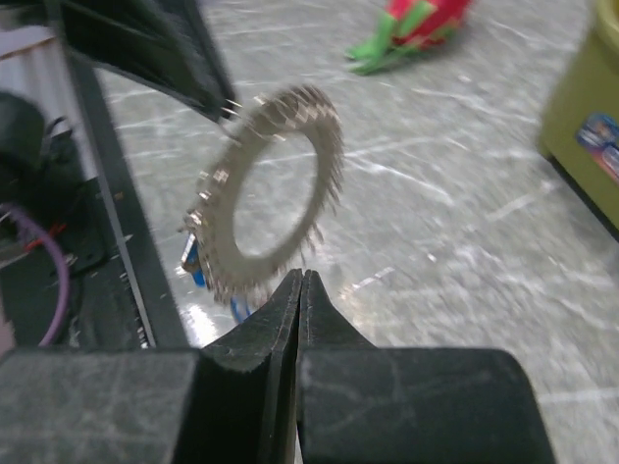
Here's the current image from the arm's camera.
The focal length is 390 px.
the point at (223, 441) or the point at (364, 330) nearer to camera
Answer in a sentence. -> When the point at (223, 441) and the point at (364, 330) are compared by distance to the camera, the closer is the point at (223, 441).
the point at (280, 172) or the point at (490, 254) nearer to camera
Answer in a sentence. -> When the point at (280, 172) and the point at (490, 254) are compared by distance to the camera, the closer is the point at (490, 254).
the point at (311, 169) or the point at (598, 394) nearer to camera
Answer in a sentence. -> When the point at (311, 169) and the point at (598, 394) are compared by distance to the camera, the closer is the point at (598, 394).
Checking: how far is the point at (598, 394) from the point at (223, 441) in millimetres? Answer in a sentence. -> The estimated distance from the point at (223, 441) to the point at (598, 394) is 408 millimeters.
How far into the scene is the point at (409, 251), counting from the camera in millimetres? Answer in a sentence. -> The camera's distance to the point at (409, 251) comes out to 400 millimeters.
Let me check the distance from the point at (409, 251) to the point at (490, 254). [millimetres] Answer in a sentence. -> The point at (490, 254) lies at a distance from the point at (409, 251) of about 82 millimeters.
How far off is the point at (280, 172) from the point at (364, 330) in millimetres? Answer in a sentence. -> A straight line from the point at (364, 330) to the point at (280, 172) would be 205 millimeters long.
